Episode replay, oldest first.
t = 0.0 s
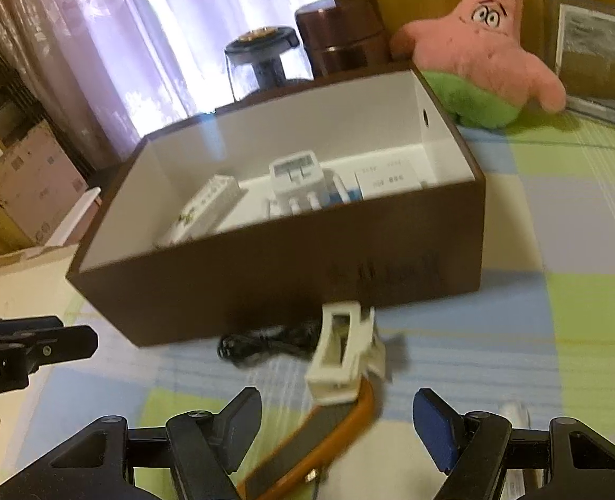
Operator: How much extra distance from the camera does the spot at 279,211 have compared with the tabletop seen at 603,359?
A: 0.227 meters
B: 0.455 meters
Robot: A
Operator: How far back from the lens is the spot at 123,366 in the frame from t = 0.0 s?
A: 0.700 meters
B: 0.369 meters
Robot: B
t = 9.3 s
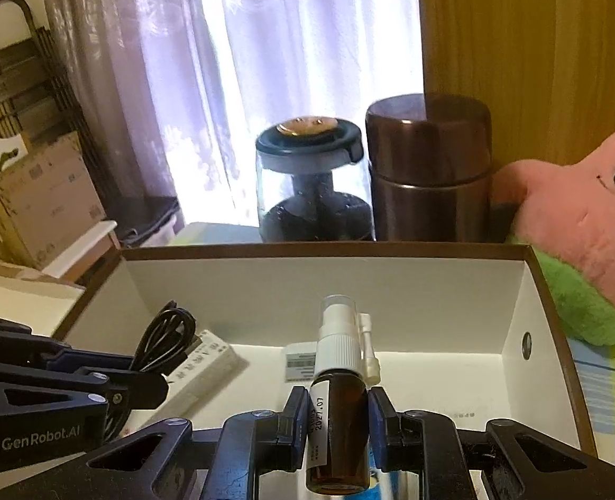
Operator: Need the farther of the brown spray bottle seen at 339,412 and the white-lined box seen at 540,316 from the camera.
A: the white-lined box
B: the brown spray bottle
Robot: A
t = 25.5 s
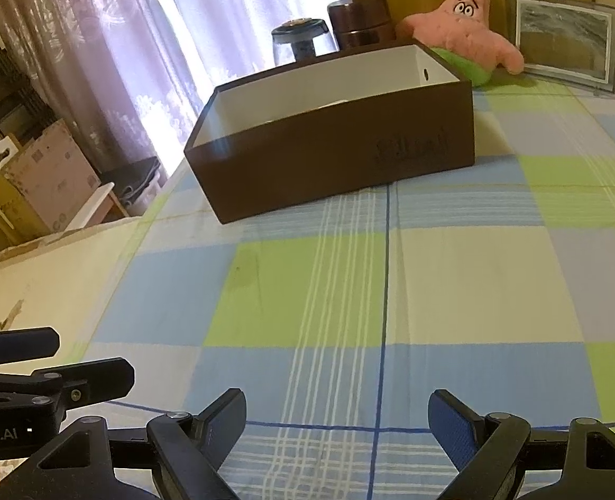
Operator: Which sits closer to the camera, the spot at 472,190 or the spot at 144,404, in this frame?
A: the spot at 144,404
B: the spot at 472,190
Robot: A
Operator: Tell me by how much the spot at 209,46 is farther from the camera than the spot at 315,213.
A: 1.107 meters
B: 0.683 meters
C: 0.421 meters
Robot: A
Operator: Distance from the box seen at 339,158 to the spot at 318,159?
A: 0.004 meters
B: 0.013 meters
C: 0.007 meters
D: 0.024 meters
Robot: D
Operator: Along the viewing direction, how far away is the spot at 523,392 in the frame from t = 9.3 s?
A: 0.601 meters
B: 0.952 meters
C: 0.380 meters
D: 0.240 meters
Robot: D
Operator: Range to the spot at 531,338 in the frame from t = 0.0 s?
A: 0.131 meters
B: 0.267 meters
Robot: B
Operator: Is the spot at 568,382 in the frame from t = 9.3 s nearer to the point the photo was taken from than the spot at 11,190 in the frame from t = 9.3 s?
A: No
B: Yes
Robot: B
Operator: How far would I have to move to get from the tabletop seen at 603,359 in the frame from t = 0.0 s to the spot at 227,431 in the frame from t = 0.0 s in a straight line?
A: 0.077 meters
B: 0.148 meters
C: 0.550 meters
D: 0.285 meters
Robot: D
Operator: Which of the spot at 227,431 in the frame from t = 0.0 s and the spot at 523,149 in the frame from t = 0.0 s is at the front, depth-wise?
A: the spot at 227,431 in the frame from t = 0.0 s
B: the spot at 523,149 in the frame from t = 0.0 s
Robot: A
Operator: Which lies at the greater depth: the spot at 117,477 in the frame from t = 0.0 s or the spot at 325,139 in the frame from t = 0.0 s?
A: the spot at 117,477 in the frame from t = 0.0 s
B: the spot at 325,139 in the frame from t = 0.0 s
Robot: B
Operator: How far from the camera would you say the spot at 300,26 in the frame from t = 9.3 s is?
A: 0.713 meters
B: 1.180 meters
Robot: B
